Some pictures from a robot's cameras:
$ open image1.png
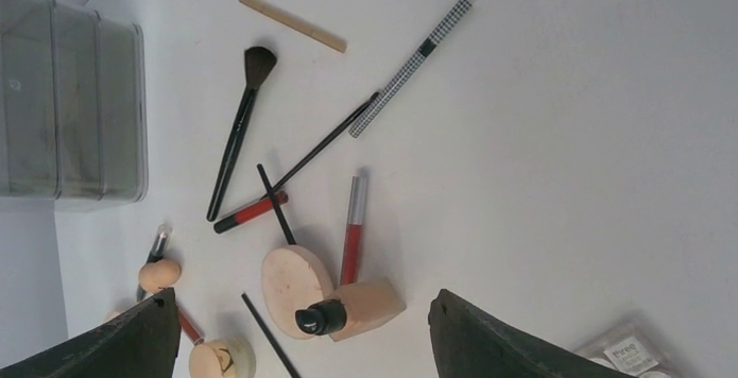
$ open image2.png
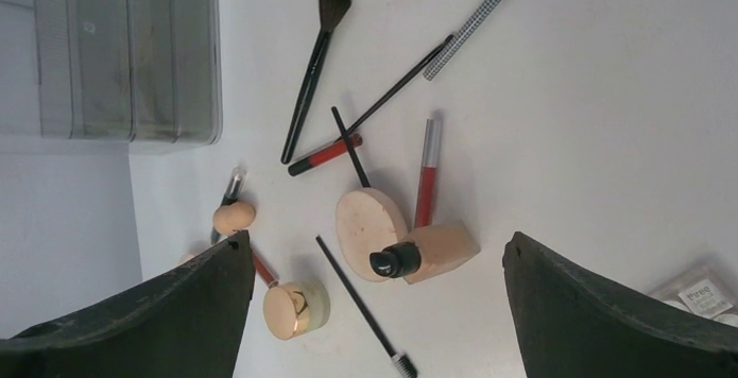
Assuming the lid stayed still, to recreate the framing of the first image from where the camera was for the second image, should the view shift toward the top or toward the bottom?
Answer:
toward the top
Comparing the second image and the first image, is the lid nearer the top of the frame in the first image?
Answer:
no
